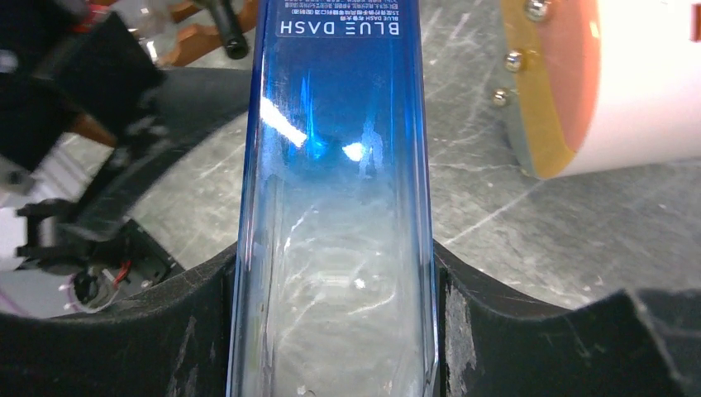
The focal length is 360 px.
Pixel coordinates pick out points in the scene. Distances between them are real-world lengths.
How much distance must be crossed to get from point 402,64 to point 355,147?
35mm

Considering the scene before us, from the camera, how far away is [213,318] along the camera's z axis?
3.62 inches

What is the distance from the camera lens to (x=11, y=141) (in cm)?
15.1

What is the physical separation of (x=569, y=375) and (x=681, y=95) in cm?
28.1

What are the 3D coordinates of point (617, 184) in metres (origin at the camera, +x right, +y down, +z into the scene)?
(0.313, -0.015, 0.428)

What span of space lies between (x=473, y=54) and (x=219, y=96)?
0.423 meters

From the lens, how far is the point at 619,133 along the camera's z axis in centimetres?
26.2

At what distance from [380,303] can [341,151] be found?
47 mm

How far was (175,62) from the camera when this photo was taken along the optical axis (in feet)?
1.460

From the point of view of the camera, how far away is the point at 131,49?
0.590 ft

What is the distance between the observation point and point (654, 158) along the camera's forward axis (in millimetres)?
303

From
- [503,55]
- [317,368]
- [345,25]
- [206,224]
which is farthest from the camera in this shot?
[206,224]

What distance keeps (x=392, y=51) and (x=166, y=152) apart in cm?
12.4

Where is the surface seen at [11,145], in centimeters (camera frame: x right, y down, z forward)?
(-14.7, -2.2, 15.1)

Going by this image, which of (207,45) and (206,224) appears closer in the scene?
(207,45)

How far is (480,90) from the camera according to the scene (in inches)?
19.23

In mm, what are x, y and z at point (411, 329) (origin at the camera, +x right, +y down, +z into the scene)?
(15, 36, 97)

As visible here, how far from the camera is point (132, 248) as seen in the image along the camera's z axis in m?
0.540

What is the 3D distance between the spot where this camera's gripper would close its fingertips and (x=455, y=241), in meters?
0.333

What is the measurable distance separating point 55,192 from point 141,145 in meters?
0.596

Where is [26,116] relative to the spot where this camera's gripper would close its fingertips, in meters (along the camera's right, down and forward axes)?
(-0.138, -0.054, 0.005)

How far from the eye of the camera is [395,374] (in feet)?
0.307

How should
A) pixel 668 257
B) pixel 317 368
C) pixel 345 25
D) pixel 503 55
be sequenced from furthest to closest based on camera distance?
1. pixel 503 55
2. pixel 668 257
3. pixel 345 25
4. pixel 317 368

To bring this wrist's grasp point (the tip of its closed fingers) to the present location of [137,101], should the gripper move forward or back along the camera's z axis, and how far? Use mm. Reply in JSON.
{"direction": "forward", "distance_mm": 38}

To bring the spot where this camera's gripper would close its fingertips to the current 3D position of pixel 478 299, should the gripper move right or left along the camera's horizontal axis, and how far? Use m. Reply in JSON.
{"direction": "right", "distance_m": 0.032}

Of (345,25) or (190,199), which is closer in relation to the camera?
(345,25)

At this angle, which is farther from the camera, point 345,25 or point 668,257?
point 668,257
